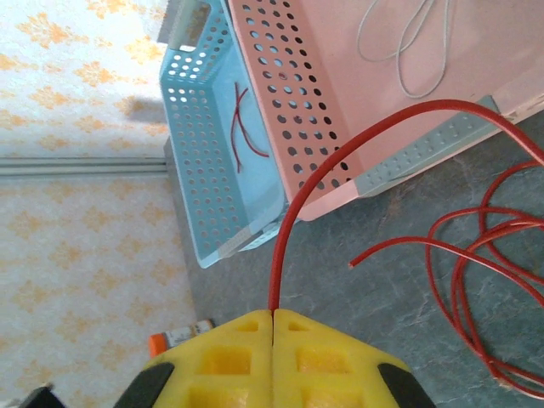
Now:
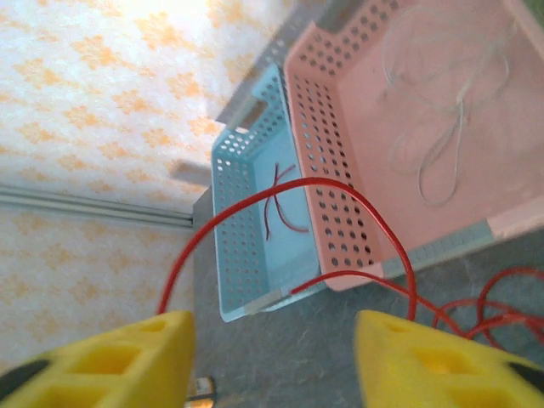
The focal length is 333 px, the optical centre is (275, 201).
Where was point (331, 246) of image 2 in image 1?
[297, 167]
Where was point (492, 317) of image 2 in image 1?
[497, 226]
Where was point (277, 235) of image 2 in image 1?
[248, 164]
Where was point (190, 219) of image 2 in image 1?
[164, 163]
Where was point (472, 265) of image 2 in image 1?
[470, 167]
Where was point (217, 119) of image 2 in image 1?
[158, 39]
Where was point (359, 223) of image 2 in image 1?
[332, 135]
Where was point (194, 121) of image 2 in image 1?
[132, 46]
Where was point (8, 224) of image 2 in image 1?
out of view
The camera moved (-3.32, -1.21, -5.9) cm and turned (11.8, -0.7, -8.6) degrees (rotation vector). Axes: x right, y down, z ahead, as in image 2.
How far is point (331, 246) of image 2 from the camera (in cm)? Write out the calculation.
Match in image 1: (297, 167)
Lens distortion: small
Corrected for the turn = (297, 167) rotated by (-11.8, 0.7, 8.6) degrees = (301, 240)
Parallax in x = 301 - 331 = -30 px
Pixels from centre = 301 - 275 = 26 px
Depth = (focal length * move right - pixels from centre * move ahead) / parallax = (333 * (-3.32) - 26 * (-5.9)) / (-30) = (-1105.56 - (-153.4)) / (-30) = -952.16 / (-30) = 31.7 cm
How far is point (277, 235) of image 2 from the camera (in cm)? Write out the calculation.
Match in image 1: (248, 164)
Lens distortion: small
Corrected for the turn = (248, 164) rotated by (-11.8, 0.7, 8.6) degrees = (253, 229)
Parallax in x = 253 - 277 = -24 px
Pixels from centre = 253 - 275 = -22 px
Depth = (focal length * move right - pixels from centre * move ahead) / parallax = (333 * (-3.32) - (-22) * (-5.9)) / (-24) = (-1105.56 - 129.8) / (-24) = -1235.36 / (-24) = 51.5 cm
